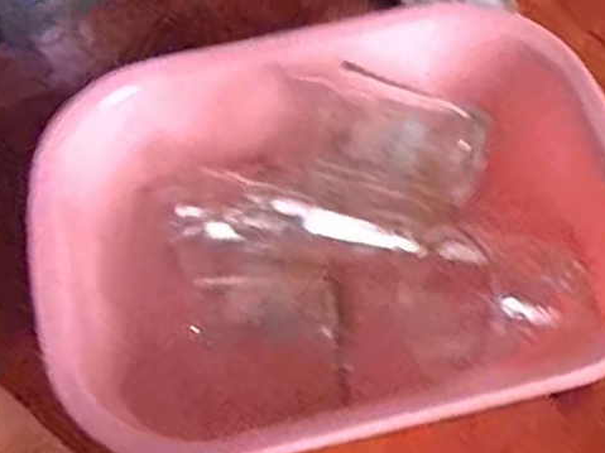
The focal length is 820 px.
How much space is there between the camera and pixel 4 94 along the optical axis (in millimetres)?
665

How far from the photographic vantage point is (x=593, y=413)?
464mm

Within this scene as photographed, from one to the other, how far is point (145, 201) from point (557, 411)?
27.4cm

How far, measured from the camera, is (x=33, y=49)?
651 millimetres

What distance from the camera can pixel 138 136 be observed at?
48.7 centimetres

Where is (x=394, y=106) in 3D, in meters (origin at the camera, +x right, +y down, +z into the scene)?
(0.049, -0.063, 0.432)

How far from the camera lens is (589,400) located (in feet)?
1.53

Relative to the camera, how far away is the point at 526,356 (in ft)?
1.23

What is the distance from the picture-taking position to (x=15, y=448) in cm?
28.8

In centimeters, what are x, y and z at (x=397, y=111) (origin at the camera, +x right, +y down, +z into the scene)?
(5.0, -6.1, 43.3)

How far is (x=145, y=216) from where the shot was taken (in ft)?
1.66

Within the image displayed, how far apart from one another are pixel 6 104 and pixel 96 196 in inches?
9.18

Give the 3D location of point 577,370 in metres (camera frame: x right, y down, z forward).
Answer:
(0.125, 0.065, 0.366)

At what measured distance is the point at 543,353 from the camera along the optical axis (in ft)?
1.24

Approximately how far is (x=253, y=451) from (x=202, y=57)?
229 millimetres
